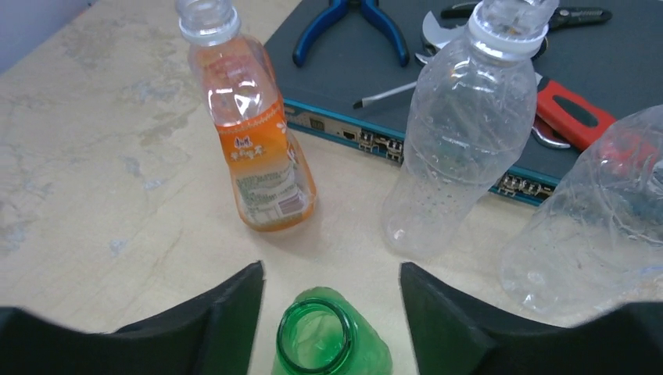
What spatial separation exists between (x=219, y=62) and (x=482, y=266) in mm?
248

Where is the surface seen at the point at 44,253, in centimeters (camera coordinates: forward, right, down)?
(31.8, -27.8, 5.9)

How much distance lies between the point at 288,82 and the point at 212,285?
211mm

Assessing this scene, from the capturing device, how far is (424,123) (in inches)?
6.89

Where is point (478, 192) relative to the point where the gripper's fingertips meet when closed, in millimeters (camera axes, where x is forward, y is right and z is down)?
(46, 82, -35)

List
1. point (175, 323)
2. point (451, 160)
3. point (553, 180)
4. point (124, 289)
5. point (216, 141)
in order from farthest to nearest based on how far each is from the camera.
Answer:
point (216, 141)
point (124, 289)
point (553, 180)
point (451, 160)
point (175, 323)

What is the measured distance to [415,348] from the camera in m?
0.103

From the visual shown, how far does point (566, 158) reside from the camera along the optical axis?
27.9 cm

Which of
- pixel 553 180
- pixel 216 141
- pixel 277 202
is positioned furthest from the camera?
pixel 216 141

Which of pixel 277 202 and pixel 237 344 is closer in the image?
pixel 237 344

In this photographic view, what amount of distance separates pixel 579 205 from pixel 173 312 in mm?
185

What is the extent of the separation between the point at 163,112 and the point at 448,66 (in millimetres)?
359

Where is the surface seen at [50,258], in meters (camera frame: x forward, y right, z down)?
(0.315, -0.269, 0.063)

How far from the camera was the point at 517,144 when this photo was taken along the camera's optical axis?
6.43 inches

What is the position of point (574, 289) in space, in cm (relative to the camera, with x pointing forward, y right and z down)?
(19.9, 14.0, 5.8)

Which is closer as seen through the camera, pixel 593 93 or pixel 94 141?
pixel 593 93

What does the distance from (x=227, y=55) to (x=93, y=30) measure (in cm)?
47.2

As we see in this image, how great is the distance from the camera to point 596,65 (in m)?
0.331

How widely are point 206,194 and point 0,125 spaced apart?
30.2 cm

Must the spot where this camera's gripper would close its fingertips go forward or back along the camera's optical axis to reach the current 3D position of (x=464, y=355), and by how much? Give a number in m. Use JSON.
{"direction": "back", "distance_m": 0.081}

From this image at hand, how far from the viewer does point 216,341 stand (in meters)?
0.074

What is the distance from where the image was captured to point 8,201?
0.351m

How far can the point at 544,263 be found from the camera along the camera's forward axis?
0.682 feet

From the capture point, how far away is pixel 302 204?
262 mm

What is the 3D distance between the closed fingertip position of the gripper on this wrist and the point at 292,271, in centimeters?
15.4

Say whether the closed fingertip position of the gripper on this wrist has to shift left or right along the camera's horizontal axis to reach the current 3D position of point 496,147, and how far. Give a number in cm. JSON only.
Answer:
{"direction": "right", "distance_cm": 7.9}

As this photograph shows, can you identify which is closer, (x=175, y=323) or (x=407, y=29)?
(x=175, y=323)
